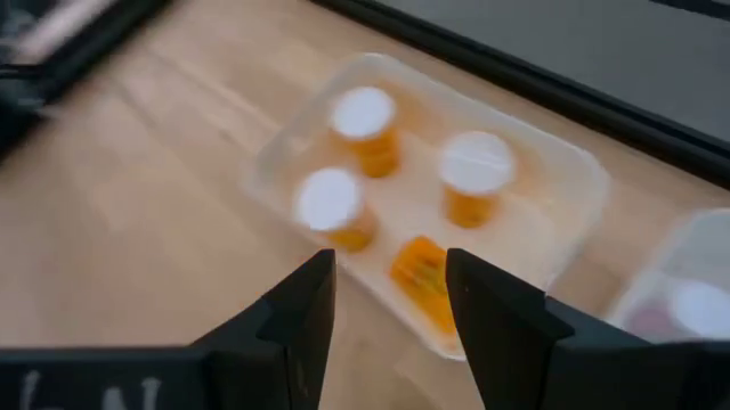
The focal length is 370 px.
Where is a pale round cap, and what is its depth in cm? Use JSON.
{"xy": [477, 161], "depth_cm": 22.5}
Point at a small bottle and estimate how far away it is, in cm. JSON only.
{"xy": [363, 114], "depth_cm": 26.7}
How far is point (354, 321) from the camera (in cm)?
27.3
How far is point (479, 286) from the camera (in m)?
0.086
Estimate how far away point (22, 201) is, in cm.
42.4
